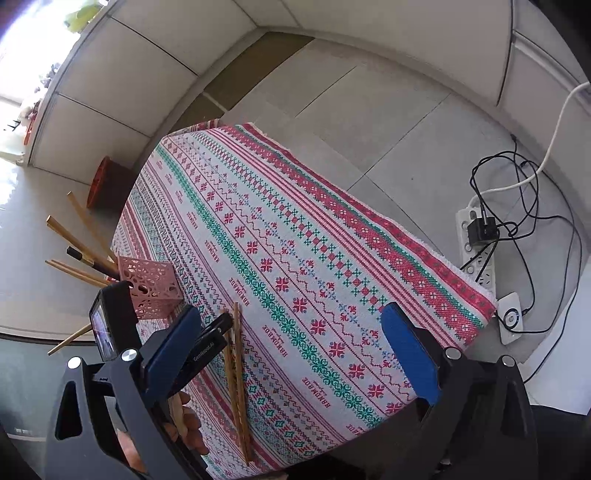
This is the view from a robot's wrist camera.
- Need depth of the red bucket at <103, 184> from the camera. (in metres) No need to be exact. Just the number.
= 0.70
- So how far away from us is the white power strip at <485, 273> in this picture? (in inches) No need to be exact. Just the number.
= 12
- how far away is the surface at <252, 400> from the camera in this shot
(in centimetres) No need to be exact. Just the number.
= 22
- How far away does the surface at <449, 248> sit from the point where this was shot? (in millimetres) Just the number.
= 369
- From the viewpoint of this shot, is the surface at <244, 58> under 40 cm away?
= Nope
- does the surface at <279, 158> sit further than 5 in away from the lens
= Yep
